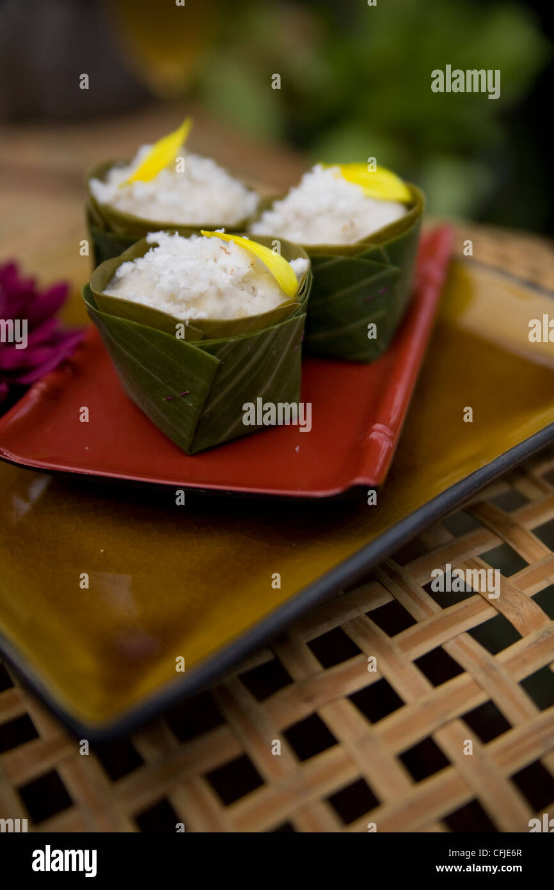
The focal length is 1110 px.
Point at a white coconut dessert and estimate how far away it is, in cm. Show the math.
Location: (200, 278)
Opposite edges: (115, 274), (298, 281)
Size in pixels = √((298 − 115)² + (281 − 274)²) = 183 px
Real size ≈ 4.7 cm
Depth = focal length × real size / size in pixels = 1110 × 4.7 / 183 = 28.5 cm
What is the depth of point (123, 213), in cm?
32.9
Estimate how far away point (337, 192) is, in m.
0.331
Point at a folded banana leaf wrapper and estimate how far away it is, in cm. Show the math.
Location: (200, 358)
Opposite edges: (104, 342), (300, 373)
Size in pixels = √((300 − 104)² + (373 − 342)²) = 198 px
Real size ≈ 5.0 cm
Depth = focal length × real size / size in pixels = 1110 × 5.0 / 198 = 28.0 cm
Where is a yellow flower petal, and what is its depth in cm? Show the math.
Location: (267, 260)
Opposite edges: (201, 230), (297, 283)
Size in pixels = √((297 − 201)² + (283 − 230)²) = 110 px
Real size ≈ 2.8 cm
Depth = focal length × real size / size in pixels = 1110 × 2.8 / 110 = 28.3 cm
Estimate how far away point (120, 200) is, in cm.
34.0
